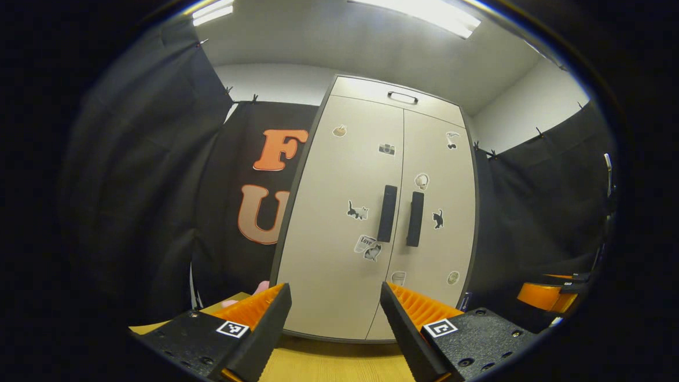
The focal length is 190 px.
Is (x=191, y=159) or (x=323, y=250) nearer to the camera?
(x=323, y=250)

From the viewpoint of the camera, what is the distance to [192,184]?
74.3cm

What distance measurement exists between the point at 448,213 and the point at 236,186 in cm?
100.7

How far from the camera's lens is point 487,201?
2.949ft

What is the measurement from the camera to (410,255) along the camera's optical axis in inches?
15.91

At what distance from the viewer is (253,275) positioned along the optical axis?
809 millimetres

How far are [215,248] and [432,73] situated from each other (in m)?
2.329

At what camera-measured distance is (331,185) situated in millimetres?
462

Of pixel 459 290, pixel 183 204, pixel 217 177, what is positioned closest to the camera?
pixel 459 290

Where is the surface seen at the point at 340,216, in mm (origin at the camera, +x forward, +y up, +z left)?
(436, -70, -3)

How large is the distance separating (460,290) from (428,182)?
0.371 meters

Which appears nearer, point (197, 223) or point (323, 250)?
point (323, 250)

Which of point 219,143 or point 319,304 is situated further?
point 219,143

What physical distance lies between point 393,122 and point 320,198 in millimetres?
357

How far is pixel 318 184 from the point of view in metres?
0.463

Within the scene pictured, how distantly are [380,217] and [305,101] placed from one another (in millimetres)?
1259

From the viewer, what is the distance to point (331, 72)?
1.469 meters

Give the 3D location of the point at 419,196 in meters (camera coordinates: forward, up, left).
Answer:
(0.422, -0.014, -0.197)

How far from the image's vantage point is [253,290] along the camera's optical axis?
2.587 feet

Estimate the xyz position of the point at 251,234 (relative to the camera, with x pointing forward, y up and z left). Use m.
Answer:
(0.862, -0.253, 0.458)

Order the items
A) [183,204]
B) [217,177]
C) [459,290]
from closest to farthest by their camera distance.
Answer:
[459,290], [183,204], [217,177]

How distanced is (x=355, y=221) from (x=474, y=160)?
465 mm

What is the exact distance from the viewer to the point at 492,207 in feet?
2.914
